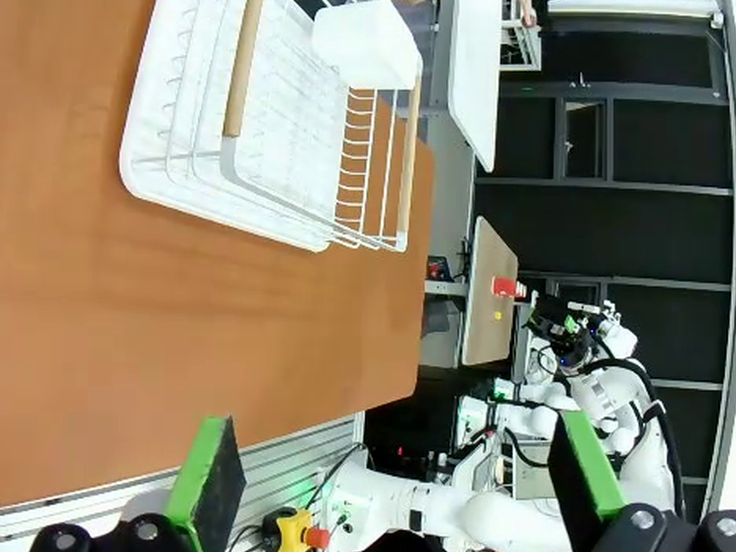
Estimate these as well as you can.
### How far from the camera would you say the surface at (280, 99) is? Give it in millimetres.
Seen from the camera, the surface at (280, 99) lies at a depth of 713 millimetres.

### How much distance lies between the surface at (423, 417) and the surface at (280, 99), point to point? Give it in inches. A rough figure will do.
The actual distance between the surface at (423, 417) and the surface at (280, 99) is close to 40 inches.

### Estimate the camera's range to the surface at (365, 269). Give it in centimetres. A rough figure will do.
Seen from the camera, the surface at (365, 269) lies at a depth of 102 centimetres.

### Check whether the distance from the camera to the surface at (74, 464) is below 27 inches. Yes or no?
Yes

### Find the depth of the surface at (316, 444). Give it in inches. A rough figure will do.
Along the camera's viewing axis, the surface at (316, 444) is 40 inches out.

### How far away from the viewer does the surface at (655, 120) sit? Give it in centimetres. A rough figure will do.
Relative to the camera, the surface at (655, 120) sits at a depth of 313 centimetres.

